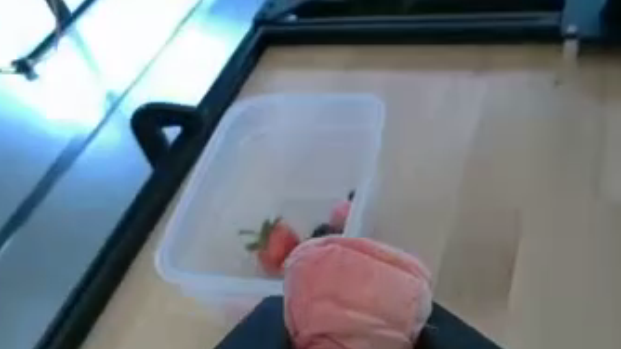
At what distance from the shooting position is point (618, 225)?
1.328ft

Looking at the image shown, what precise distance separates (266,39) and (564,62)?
0.977 feet

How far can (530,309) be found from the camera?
14.66 inches

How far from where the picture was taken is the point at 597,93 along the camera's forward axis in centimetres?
50.2

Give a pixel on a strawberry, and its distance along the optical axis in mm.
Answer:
[270,240], 431 mm

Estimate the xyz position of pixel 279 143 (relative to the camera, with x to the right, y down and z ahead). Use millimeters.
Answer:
(-25, -23, 477)

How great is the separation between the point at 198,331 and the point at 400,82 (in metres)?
0.30

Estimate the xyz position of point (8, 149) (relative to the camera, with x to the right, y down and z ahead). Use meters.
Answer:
(-1.090, -0.090, 2.138)

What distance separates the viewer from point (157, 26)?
100.63 inches

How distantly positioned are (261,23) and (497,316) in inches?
16.77

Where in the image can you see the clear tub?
(270, 201)

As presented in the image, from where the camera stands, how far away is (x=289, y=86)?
0.60m

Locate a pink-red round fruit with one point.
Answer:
[354, 307]

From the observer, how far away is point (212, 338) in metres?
0.41

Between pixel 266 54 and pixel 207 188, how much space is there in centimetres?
28.5

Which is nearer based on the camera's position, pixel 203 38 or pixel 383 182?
pixel 383 182

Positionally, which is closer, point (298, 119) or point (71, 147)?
point (298, 119)

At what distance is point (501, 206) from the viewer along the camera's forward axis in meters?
0.44

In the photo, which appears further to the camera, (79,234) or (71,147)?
(71,147)

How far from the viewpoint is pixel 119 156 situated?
1.98 meters
